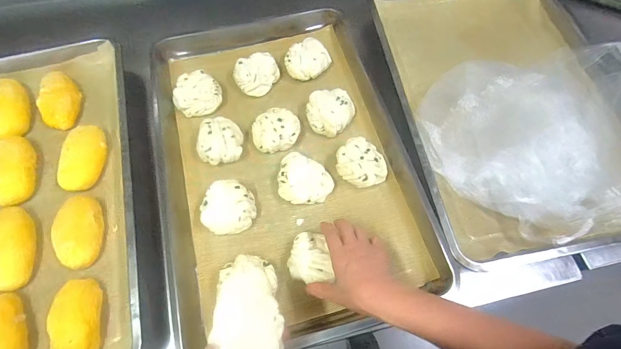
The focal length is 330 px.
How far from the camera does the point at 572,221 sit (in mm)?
500

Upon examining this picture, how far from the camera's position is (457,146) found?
0.576 meters

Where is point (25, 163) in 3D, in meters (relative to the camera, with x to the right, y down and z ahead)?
(-0.499, -0.019, 0.580)

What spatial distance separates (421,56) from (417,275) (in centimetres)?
44.9

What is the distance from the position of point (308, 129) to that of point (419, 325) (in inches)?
15.14

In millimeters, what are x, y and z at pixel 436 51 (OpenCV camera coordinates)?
(268, -262, 704)

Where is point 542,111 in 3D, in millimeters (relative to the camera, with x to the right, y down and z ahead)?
(382, -104, 546)

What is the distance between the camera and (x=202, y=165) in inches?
23.51

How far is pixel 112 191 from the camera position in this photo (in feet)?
1.873

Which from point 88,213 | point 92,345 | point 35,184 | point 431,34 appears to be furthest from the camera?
point 431,34

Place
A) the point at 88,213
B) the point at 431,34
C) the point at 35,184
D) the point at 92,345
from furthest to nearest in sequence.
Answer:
the point at 431,34, the point at 35,184, the point at 88,213, the point at 92,345

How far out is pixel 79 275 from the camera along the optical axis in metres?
0.517

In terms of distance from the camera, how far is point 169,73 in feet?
2.177

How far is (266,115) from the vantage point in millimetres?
591

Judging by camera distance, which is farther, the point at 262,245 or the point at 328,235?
the point at 262,245

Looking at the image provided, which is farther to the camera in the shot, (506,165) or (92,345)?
(506,165)

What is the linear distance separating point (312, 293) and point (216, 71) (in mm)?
475

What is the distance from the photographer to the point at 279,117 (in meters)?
0.589

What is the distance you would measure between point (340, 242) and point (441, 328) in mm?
154

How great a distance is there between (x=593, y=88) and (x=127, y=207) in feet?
2.749

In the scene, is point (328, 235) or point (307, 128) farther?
point (307, 128)

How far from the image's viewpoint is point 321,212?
1.816ft

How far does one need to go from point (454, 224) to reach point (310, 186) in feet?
0.830
